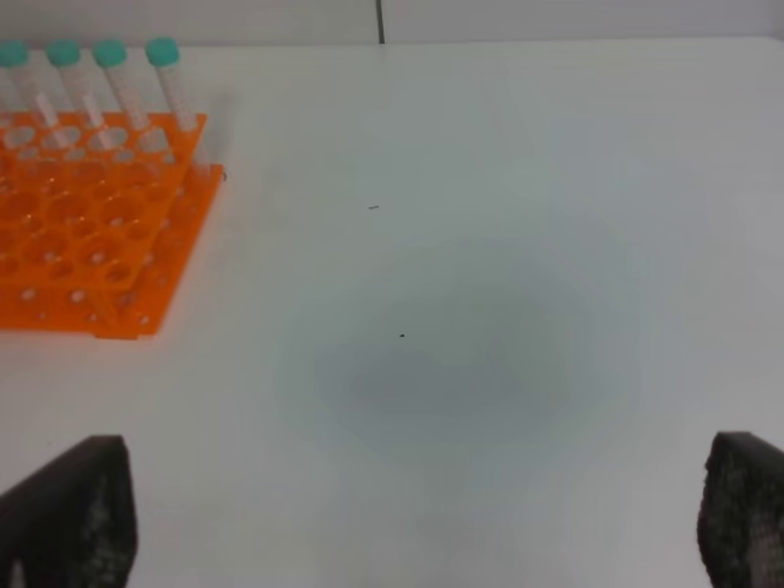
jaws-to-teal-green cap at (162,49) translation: 146 mm left, 40 mm up, 396 mm forward.
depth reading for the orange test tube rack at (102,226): 485 mm.
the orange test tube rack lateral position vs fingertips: 191 mm left.
